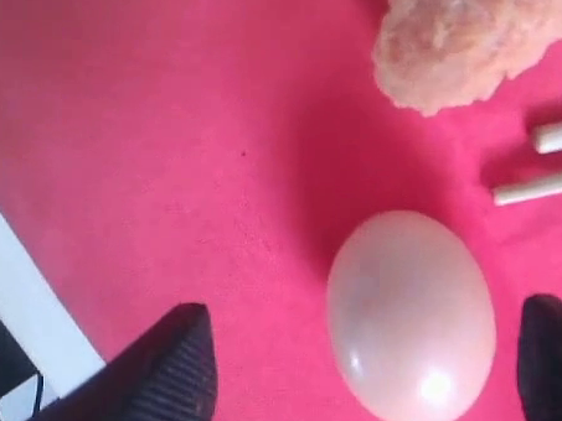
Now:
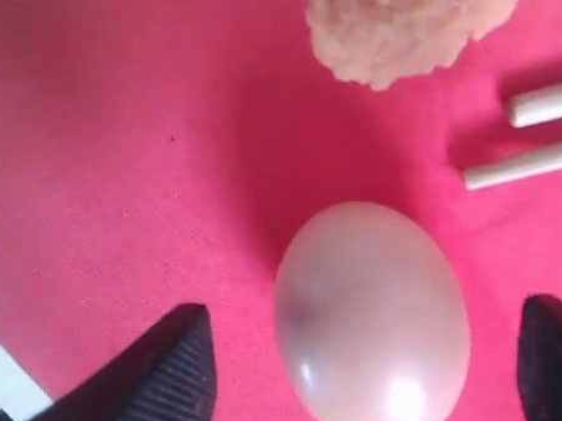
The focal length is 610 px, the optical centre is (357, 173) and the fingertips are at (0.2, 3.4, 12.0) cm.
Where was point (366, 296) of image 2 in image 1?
[408, 292]
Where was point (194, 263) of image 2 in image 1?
[253, 263]
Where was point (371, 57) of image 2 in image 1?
[424, 89]
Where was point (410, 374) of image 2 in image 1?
[441, 365]
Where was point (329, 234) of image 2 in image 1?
[376, 239]
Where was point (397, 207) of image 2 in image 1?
[435, 216]
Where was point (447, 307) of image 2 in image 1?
[475, 308]
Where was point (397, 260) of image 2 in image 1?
[436, 259]
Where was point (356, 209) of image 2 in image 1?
[400, 217]
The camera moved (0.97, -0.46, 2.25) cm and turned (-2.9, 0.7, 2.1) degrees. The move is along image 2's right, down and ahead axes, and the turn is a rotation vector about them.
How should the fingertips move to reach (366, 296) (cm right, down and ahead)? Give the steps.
In image 1: (408, 292)
Lens distortion: small
Corrected for the turn = (408, 292) rotated by (2.9, -0.7, -2.1) degrees = (404, 258)
Parallax in x = 404 - 366 = 38 px
Pixels from centre = 404 - 357 = 47 px
Depth = (focal length · move right - pixels from centre · move ahead) / parallax = (610 · 0.97 - 47 · 2.25) / 38 = (591.7 - 105.75) / 38 = 485.95 / 38 = 12.8 cm
Right of the camera = (x - centre x) · depth / focal length = (366 - 357) · 12.8 / 610 = 0.2 cm
Down from the camera = (y - centre y) · depth / focal length = (296 - 173) · 12.8 / 610 = 2.6 cm
From the fingertips = (right, down, depth) - fingertips = (0.2, 2.6, 12.8) - (0.2, 3.4, 12.0) = (0.0, -0.8, 0.8) cm
Is that point where the fingertips would close? maybe
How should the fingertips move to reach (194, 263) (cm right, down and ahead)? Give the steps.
In image 1: (253, 263)
Lens distortion: small
Corrected for the turn = (253, 263) rotated by (2.9, -0.7, -2.1) degrees = (249, 236)
Parallax in x = 249 - 194 = 55 px
Pixels from centre = 249 - 357 = -108 px
Depth = (focal length · move right - pixels from centre · move ahead) / parallax = (610 · 0.97 - (-108) · 2.25) / 55 = (591.7 - (-243)) / 55 = 834.7 / 55 = 15.2 cm
Right of the camera = (x - centre x) · depth / focal length = (194 - 357) · 15.2 / 610 = -4.1 cm
Down from the camera = (y - centre y) · depth / focal length = (263 - 173) · 15.2 / 610 = 2.2 cm
From the fingertips = (right, down, depth) - fingertips = (-4.1, 2.2, 15.2) - (0.2, 3.4, 12.0) = (-4.3, -1.2, 3.2) cm
Is that point where the fingertips would close? no
